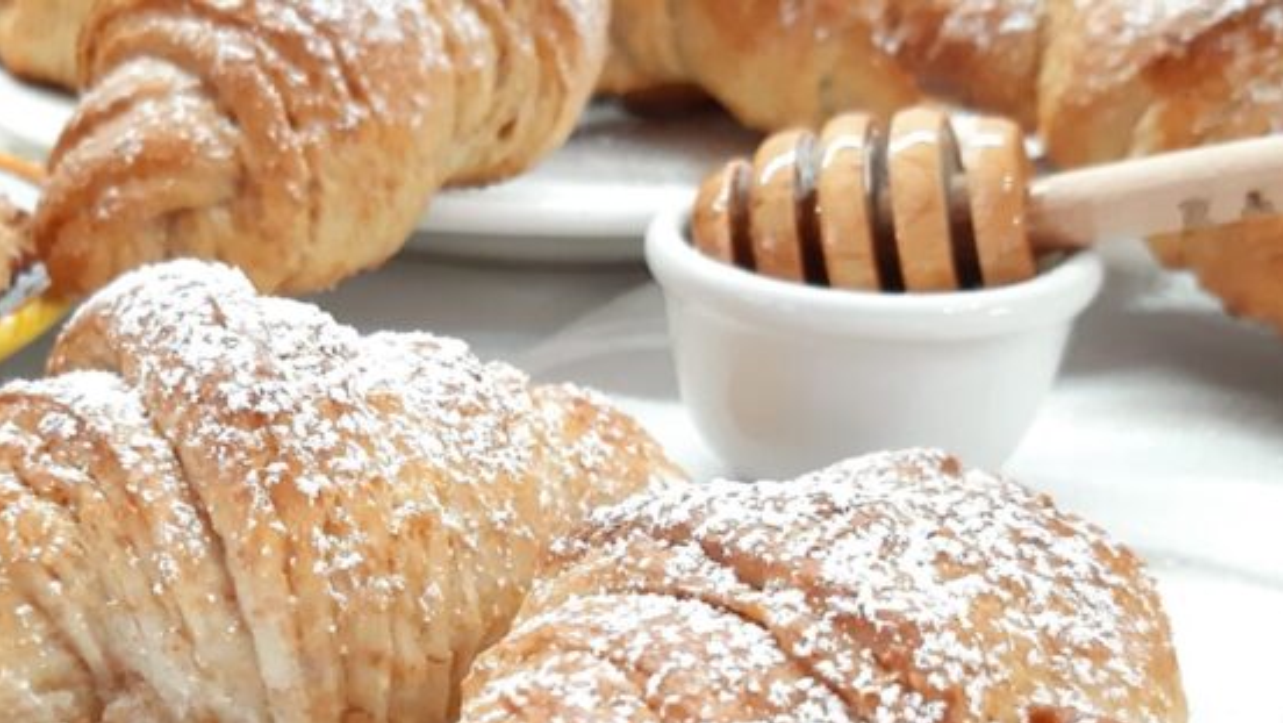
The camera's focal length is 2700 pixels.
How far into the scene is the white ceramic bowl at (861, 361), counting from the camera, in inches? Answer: About 16.0 inches from the camera.
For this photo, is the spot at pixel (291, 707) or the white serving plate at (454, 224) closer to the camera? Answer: The spot at pixel (291, 707) is nearer the lens.
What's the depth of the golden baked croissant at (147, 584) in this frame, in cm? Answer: About 33.9 centimetres from the camera.
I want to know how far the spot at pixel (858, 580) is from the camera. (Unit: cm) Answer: That's 30.8 centimetres.
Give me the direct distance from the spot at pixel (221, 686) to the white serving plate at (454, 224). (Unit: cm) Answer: I'd say 16.6 centimetres.
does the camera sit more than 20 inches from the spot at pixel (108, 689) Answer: No.
